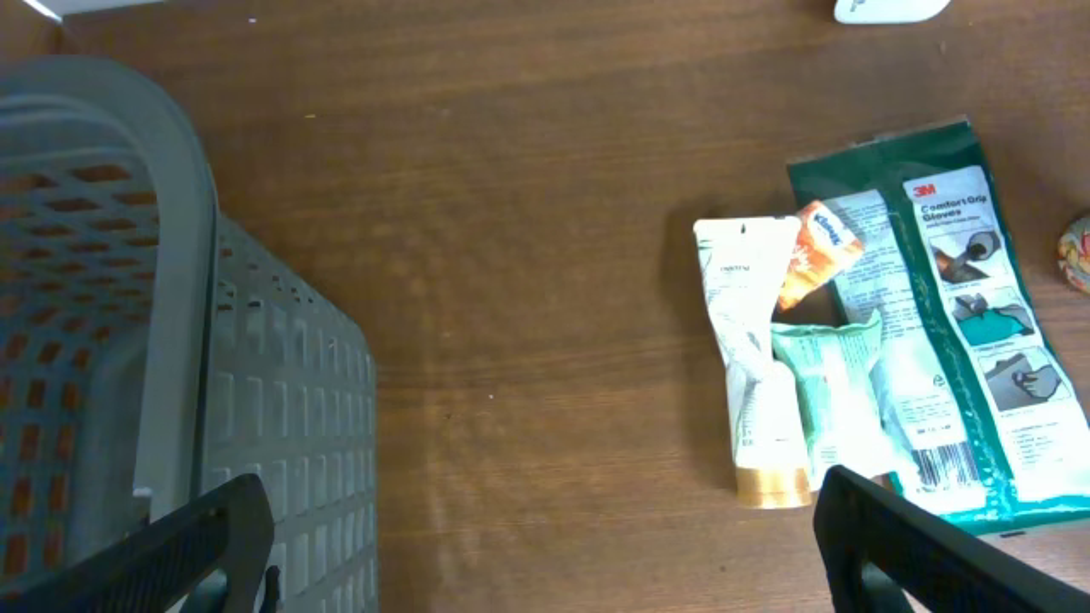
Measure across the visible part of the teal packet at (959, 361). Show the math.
True span ≈ 30.6 cm
Endpoints: (882, 136), (1016, 528)
Apparent span = √((1016 - 882)² + (528 - 136)²) = 414 px
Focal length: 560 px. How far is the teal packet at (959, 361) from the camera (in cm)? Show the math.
Depth = focal length · true span / apparent span = 560 · 30.6 / 414 = 41.4 cm
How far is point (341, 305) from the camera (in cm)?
46.4
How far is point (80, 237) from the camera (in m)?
0.29
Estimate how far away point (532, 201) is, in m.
0.47
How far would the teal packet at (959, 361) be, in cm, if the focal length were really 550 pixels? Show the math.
Depth = focal length · true span / apparent span = 550 · 30.6 / 414 = 40.7 cm
